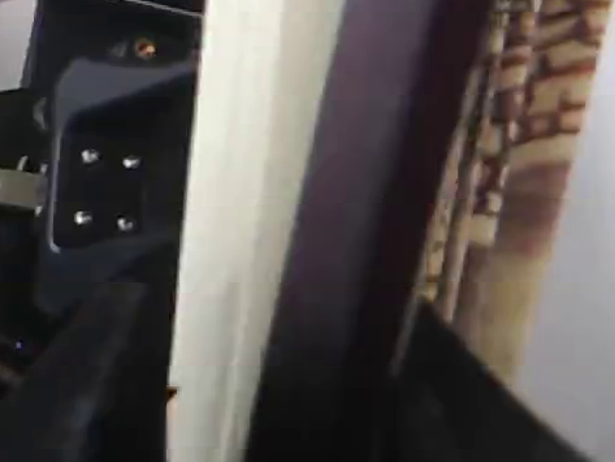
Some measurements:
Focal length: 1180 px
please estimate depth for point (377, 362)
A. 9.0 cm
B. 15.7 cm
A.
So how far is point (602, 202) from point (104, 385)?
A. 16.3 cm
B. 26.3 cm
B.
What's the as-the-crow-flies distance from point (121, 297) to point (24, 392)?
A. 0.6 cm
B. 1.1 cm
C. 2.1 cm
C.
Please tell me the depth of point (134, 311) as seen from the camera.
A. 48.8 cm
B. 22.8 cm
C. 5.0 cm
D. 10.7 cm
D.
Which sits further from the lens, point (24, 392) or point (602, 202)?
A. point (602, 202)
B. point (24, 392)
A.
